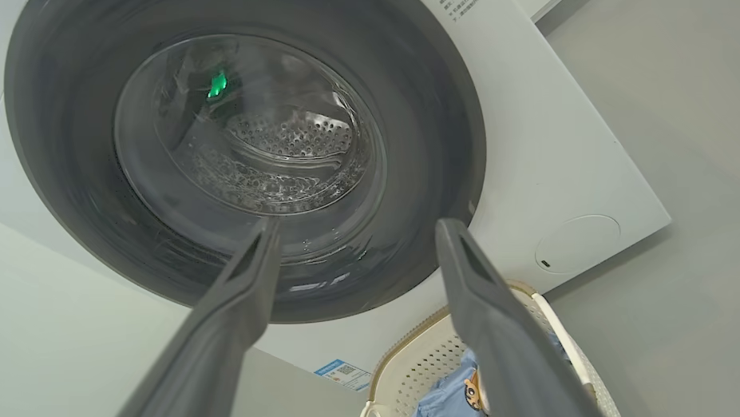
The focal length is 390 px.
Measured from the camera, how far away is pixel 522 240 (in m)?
0.505

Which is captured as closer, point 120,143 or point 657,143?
point 120,143

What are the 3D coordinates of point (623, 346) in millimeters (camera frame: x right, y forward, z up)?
(307, 501, -167)

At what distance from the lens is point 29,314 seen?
796 millimetres

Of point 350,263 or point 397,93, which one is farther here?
point 350,263

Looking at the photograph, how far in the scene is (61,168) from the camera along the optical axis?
370 mm

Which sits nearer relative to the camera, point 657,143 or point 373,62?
point 373,62

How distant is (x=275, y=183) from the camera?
1.550 feet

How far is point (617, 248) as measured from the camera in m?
0.535

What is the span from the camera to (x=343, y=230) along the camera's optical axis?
0.499m

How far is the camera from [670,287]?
0.498m

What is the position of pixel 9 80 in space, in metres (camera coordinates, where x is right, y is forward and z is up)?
(-0.318, 0.313, 0.113)

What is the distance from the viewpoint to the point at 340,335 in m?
0.610

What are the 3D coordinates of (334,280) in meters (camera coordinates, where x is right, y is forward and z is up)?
(-0.046, 0.501, -0.091)

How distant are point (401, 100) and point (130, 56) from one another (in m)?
0.247

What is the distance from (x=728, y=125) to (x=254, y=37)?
636 millimetres

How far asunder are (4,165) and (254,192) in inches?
10.56

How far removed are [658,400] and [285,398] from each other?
703 mm

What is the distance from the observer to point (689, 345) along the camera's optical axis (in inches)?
17.87

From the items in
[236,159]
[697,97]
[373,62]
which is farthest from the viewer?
[697,97]

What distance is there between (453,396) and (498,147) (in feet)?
1.007

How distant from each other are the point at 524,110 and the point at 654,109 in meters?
0.411

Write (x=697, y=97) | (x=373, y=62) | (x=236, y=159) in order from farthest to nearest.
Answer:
(x=697, y=97) > (x=236, y=159) > (x=373, y=62)
